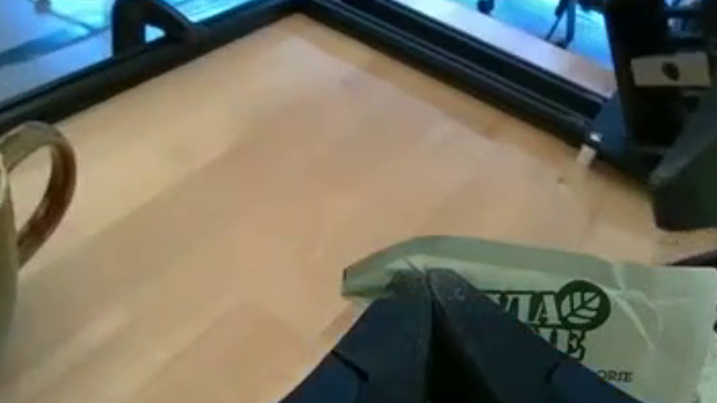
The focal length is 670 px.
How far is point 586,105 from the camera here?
1.985 ft

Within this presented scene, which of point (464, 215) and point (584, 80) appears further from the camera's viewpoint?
point (584, 80)

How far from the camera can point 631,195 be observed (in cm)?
54.3

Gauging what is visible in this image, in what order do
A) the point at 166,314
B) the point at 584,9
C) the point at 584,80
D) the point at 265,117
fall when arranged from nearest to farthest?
1. the point at 166,314
2. the point at 265,117
3. the point at 584,80
4. the point at 584,9

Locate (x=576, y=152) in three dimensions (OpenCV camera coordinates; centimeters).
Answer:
(18.7, -4.3, 57.5)

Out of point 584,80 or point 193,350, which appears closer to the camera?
point 193,350

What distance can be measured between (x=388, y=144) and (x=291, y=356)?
22.4 cm

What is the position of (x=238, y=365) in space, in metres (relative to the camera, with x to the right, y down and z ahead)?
(-0.062, 0.085, 0.344)

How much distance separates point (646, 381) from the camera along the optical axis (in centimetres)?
10.8

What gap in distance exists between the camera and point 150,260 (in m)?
0.385

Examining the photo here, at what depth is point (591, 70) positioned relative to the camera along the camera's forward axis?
669 millimetres

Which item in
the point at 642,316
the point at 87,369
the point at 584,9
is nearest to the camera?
the point at 642,316

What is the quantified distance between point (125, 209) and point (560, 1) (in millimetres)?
2731

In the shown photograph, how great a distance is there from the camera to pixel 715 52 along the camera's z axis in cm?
18.8

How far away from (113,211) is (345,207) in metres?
0.151

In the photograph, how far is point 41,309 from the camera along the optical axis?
1.127 ft

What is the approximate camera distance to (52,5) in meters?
2.436

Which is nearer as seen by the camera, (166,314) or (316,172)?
(166,314)

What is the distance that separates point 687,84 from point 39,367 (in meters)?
0.304

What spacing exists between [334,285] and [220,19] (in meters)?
0.307

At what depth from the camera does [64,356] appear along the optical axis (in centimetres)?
32.6

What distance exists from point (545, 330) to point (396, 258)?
26mm

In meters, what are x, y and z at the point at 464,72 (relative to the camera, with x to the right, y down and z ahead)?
(0.097, -0.119, 0.614)
